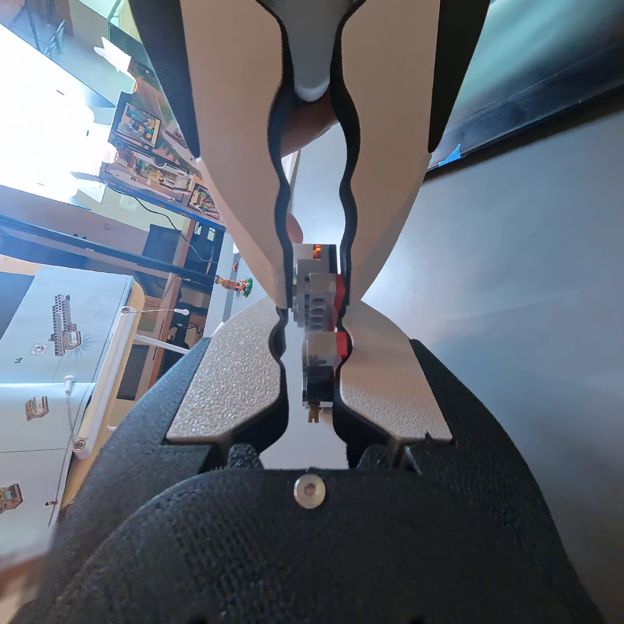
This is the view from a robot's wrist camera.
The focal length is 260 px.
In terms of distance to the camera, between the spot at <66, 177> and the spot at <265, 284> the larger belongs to the spot at <66, 177>.
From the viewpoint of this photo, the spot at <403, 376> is 8.0 cm away.
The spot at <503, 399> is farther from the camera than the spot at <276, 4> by 3.3 cm.
